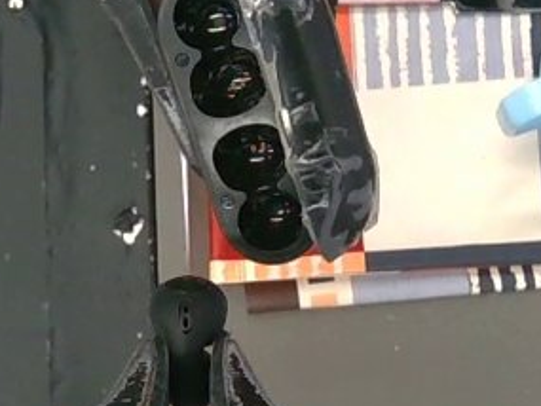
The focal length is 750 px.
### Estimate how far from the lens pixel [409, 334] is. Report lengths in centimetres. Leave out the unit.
41.0

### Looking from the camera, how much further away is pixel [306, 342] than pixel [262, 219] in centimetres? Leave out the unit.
24.2

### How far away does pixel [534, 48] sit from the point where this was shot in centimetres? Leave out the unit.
42.5

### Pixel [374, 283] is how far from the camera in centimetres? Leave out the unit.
40.8

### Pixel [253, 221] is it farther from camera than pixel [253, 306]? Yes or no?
No

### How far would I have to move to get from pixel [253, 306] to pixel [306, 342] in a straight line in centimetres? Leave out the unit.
3.6

